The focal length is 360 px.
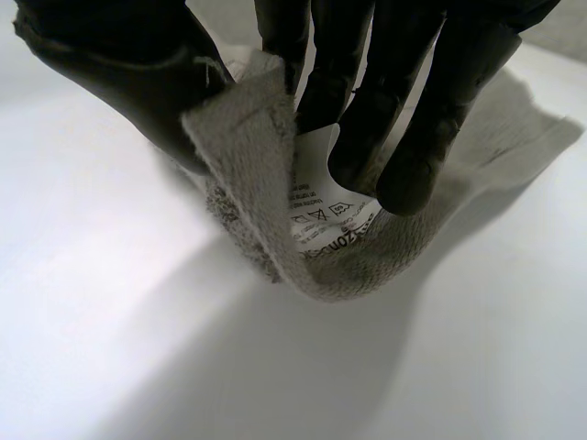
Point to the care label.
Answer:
(323,219)

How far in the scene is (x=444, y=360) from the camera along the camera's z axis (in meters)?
0.257

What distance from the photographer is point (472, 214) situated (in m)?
0.324

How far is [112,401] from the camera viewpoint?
225mm

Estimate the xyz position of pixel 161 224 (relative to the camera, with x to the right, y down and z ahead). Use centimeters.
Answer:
(-10.5, 0.6, 29.5)

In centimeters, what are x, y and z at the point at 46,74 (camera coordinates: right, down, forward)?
(-25.7, -15.0, 37.7)

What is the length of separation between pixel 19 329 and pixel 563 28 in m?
0.755

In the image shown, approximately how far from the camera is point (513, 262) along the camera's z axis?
306 mm

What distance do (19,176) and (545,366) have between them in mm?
443

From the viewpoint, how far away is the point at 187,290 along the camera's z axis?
0.875 ft

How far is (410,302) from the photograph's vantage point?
10.96 inches

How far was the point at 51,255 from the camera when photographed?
0.272 meters

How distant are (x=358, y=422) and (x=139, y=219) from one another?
22.1cm

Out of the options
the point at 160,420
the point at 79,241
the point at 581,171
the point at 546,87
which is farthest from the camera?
the point at 546,87

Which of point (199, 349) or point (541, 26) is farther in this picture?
point (541, 26)

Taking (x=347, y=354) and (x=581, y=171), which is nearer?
(x=347, y=354)

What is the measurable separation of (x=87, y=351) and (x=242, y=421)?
11.3 cm

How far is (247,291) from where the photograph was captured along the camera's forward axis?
0.270 m
